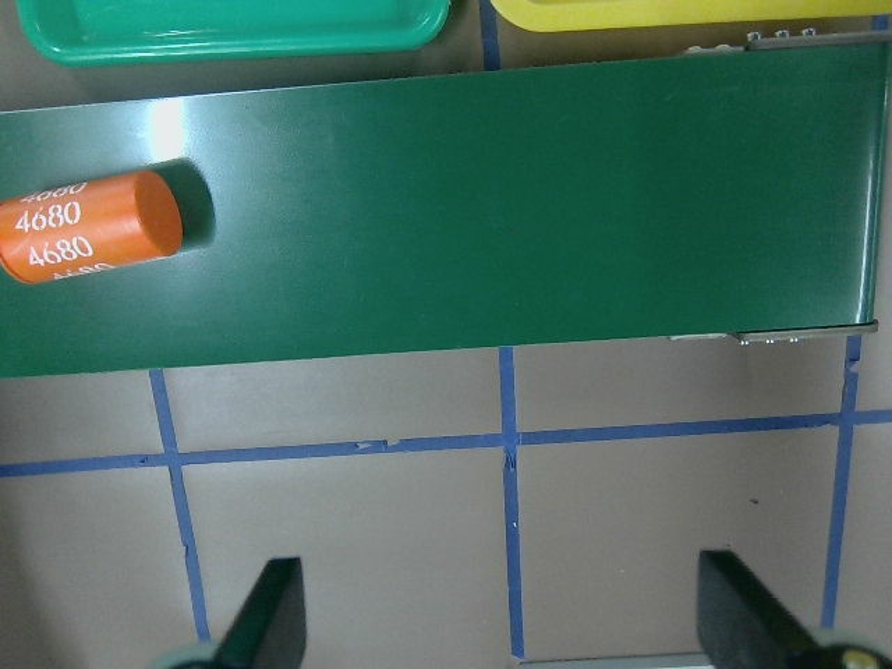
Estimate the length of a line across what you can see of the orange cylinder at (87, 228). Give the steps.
Physical size: about 4.7 cm
Opposite edges: (79, 183), (96, 270)
Size in pixels = sqrt((96 - 79)^2 + (270 - 183)^2) = 89 px
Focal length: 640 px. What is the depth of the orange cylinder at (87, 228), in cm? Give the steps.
Distance = focal length * physical size / size in pixels = 640 * 4.7 / 89 = 33.8 cm
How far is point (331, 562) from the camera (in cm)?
49.2
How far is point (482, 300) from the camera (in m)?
0.366
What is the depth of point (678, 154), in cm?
34.6
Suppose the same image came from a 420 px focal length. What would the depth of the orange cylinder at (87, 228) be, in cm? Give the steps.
Distance = focal length * physical size / size in pixels = 420 * 4.7 / 89 = 22.2 cm
